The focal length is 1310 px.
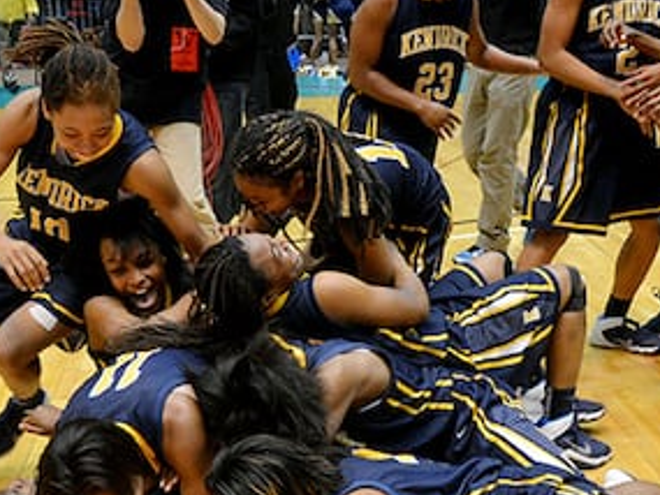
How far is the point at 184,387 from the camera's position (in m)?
2.89

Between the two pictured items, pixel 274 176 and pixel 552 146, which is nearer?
pixel 274 176

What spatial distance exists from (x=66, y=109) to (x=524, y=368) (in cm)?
141

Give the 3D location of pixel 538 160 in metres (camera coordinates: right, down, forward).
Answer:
(0.73, -0.30, 4.56)

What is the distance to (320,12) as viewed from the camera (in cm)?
1521

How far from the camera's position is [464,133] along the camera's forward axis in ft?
21.4

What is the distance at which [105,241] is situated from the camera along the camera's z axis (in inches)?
143

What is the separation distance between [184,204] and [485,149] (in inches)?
111

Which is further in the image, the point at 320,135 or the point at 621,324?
the point at 621,324

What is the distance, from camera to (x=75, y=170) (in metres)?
3.54

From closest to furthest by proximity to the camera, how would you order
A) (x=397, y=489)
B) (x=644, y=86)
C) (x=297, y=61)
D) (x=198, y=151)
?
(x=397, y=489), (x=644, y=86), (x=198, y=151), (x=297, y=61)

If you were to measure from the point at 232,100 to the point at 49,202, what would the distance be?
260 cm

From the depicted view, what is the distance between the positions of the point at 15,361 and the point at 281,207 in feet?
3.12

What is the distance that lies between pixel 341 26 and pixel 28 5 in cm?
362

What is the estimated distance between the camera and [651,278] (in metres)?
5.84

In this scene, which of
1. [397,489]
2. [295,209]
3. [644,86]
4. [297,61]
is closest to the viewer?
[397,489]

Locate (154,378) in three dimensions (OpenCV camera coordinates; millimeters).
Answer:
(-392, 292, 2926)

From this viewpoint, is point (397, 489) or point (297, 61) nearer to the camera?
point (397, 489)

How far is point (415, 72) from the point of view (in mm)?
4633

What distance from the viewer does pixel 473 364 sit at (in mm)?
3409

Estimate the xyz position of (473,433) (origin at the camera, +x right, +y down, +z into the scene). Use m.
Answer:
(0.34, 0.45, 3.10)

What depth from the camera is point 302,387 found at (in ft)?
9.43

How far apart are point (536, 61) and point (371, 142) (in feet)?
4.72
